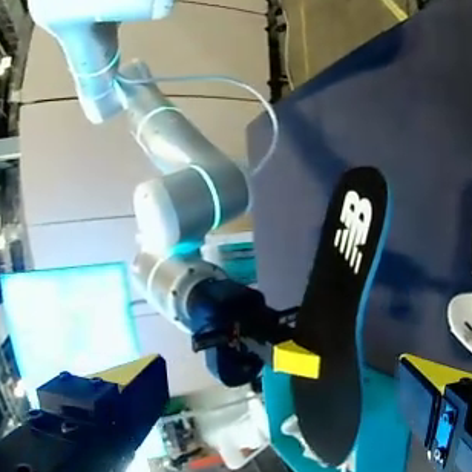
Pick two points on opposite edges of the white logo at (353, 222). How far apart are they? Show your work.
True size: about 4.6 cm
Endpoints: (345, 258), (360, 198)
Size in pixels = sqrt((360 - 345)^2 + (258 - 198)^2) = 62 px
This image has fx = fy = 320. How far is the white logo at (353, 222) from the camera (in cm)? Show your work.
Depth = focal length * true size / size in pixels = 320 * 4.6 / 62 = 23.7 cm
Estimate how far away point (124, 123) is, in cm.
182.2
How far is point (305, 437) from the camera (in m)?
0.27
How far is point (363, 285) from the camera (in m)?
0.22
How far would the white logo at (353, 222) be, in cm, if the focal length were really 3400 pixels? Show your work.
Depth = focal length * true size / size in pixels = 3400 * 4.6 / 62 = 252.3 cm
